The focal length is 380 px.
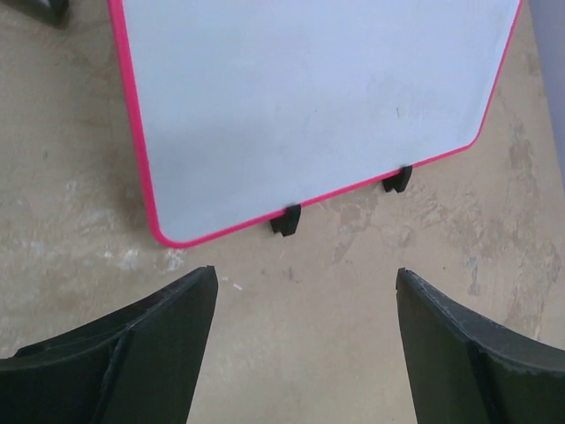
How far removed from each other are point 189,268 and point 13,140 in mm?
141

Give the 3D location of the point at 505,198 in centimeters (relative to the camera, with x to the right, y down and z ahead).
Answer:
(35.1, -2.2, 55.9)

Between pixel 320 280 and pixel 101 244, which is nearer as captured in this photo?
pixel 101 244

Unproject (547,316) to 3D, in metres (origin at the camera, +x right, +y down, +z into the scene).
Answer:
(0.461, 0.182, 0.606)

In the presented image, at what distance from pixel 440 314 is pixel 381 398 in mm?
359

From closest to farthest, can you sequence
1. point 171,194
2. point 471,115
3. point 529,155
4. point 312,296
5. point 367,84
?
1. point 171,194
2. point 367,84
3. point 312,296
4. point 471,115
5. point 529,155

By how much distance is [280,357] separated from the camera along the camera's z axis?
342mm

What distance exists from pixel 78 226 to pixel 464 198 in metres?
0.456

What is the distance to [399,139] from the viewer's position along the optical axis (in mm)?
370

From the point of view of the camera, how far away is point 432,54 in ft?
1.117

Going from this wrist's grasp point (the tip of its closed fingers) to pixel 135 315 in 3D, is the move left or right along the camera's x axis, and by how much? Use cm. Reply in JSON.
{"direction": "left", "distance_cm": 4.5}

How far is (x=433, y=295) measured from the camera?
0.110 metres

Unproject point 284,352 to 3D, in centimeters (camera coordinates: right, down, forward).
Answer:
(0.3, 12.8, 34.5)

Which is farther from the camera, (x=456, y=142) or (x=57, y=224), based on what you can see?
(x=456, y=142)

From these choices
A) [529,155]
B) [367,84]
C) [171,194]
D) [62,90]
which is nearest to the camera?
[171,194]

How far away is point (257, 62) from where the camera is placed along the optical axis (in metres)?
0.243

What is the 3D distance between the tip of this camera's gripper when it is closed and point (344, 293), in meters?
0.250

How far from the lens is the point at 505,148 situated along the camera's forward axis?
0.570 m

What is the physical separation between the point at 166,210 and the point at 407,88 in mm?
239

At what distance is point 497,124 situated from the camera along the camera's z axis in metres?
0.562

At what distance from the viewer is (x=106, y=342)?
0.080 metres

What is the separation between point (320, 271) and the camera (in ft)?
1.217

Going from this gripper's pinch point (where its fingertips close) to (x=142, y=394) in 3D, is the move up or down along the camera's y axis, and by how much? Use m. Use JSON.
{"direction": "down", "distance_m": 0.017}

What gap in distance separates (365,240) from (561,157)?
0.543 meters

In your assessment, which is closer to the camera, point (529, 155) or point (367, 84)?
point (367, 84)

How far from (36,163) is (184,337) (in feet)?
0.686

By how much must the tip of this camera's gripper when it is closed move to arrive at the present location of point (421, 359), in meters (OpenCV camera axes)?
(0.032, 0.018, -0.041)
